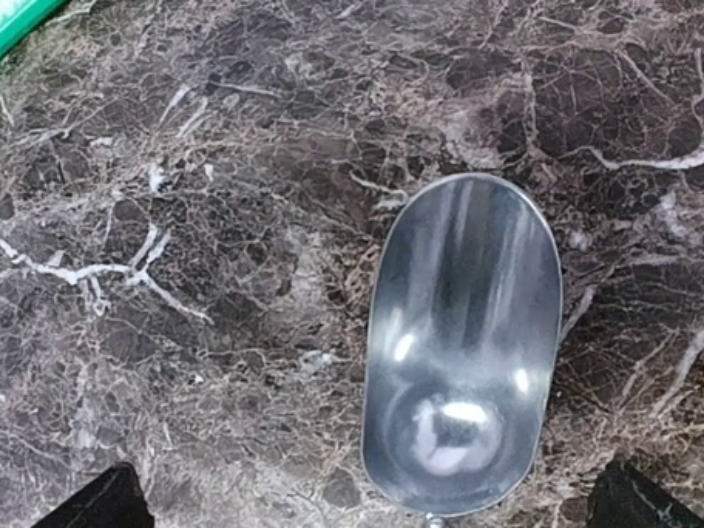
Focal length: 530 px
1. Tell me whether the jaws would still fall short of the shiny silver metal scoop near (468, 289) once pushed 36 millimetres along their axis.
Yes
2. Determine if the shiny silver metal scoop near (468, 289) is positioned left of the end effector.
No
